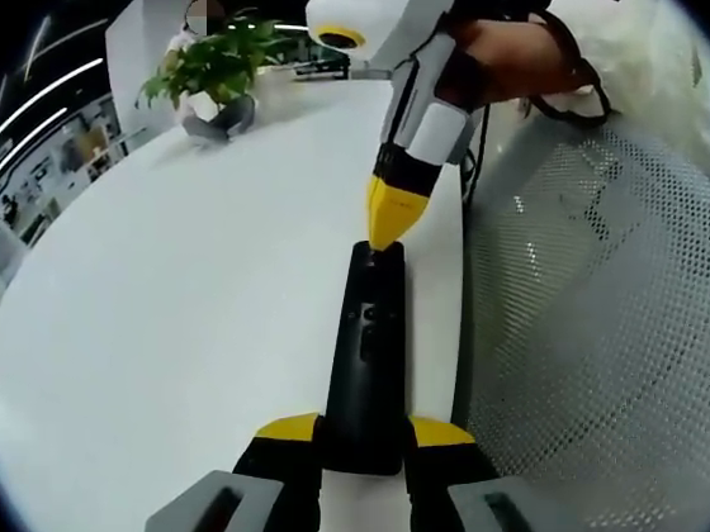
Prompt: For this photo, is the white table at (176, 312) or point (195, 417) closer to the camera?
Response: point (195, 417)

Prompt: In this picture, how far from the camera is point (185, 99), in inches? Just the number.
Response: 18.6

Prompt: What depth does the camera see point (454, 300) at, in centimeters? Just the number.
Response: 16.9

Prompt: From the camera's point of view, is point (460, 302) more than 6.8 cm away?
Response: Yes.

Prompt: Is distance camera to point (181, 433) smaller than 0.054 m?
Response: No.

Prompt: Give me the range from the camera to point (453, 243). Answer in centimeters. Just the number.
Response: 20.9

